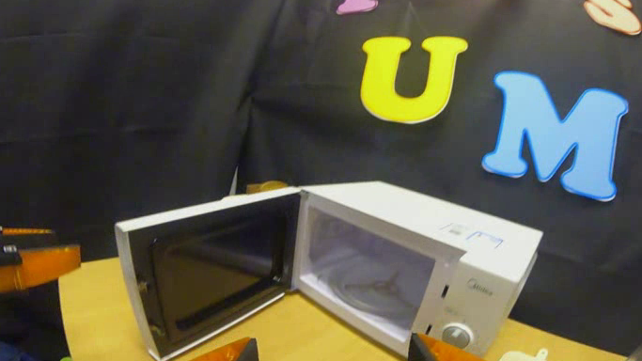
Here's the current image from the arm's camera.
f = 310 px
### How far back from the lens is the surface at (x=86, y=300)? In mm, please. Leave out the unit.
409

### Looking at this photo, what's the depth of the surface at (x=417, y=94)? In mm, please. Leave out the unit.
830

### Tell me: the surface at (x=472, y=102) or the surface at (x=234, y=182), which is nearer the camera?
surface at (x=472, y=102)

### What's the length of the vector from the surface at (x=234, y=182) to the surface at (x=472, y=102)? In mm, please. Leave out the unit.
940

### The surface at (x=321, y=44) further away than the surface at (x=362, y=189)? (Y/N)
Y.

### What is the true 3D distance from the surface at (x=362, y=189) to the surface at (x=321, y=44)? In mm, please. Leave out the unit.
719

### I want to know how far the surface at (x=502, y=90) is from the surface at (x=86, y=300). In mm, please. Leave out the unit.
1108

